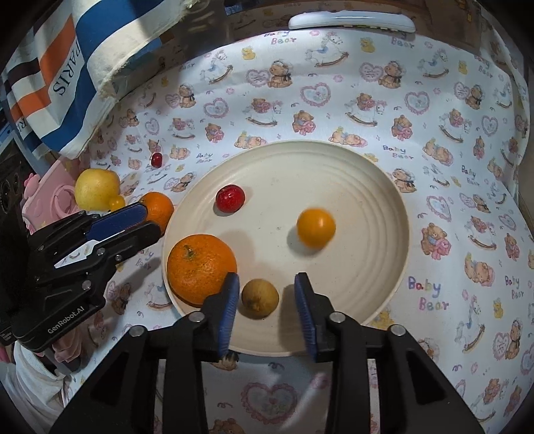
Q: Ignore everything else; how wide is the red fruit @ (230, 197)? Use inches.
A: 1.0 inches
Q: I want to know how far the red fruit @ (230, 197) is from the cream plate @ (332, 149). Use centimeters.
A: 10.8 centimeters
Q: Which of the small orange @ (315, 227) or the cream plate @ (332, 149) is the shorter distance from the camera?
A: The small orange
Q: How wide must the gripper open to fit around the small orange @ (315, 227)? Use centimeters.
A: 2.7 centimeters
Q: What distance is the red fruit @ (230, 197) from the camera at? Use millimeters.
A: 179 millimeters
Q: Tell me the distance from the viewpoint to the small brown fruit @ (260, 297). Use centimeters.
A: 11.5 centimeters
